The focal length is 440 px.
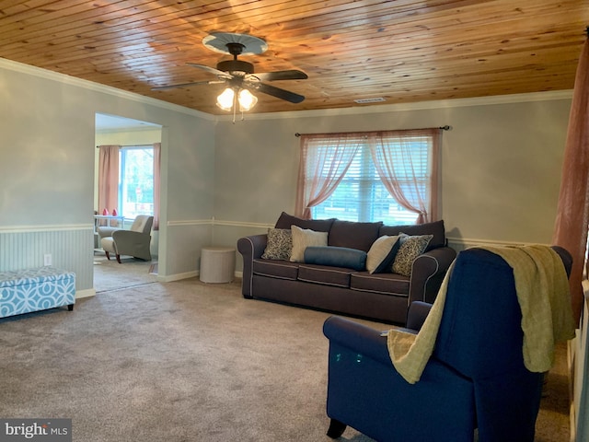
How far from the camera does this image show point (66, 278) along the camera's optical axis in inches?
170

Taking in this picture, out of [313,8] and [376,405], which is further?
[313,8]

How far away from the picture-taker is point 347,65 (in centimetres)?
388

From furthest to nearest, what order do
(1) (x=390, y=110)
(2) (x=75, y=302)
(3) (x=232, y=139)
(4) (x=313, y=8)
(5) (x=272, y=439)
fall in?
1. (3) (x=232, y=139)
2. (1) (x=390, y=110)
3. (2) (x=75, y=302)
4. (4) (x=313, y=8)
5. (5) (x=272, y=439)

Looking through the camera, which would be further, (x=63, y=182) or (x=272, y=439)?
(x=63, y=182)

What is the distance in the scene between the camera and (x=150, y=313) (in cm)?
443

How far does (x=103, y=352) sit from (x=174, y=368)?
654 millimetres

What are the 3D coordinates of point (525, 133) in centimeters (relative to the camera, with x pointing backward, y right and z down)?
(-468, 244, -93)

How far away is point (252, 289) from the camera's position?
205 inches

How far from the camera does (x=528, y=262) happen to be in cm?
177

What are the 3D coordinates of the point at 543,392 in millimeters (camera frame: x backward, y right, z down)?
(-2928, 1650, 1138)

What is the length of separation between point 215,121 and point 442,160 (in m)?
3.36

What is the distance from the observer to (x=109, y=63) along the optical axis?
4.08m

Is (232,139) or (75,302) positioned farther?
(232,139)

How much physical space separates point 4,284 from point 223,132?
364 centimetres

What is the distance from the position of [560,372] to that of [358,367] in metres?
2.09

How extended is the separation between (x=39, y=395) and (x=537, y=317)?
2692mm

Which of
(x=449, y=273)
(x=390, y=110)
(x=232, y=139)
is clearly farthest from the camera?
(x=232, y=139)

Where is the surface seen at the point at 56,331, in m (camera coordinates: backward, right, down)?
(-3.78, -2.04, 0.94)

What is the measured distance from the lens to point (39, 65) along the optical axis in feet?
14.1

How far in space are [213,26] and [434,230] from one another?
9.93 ft

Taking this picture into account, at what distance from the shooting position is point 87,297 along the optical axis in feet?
16.3

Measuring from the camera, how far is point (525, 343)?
5.83 ft
